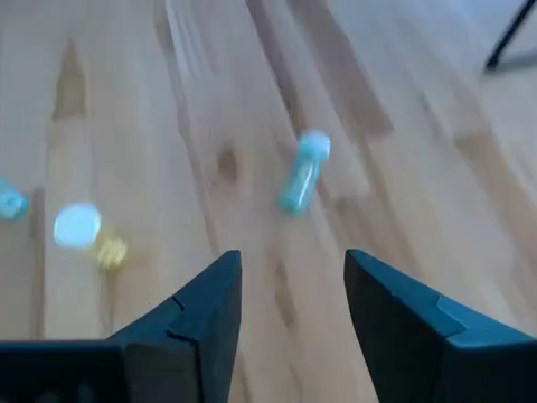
the white cap @ (x=76, y=224) distance from viewpoint:
22.3 centimeters.
object width the white cap @ (x=76, y=224):
2.8 centimeters.
